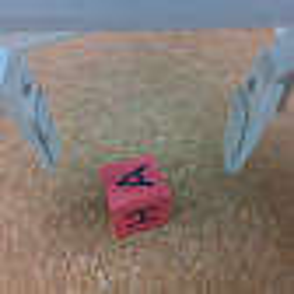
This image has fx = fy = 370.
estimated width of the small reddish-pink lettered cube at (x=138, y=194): 33 millimetres
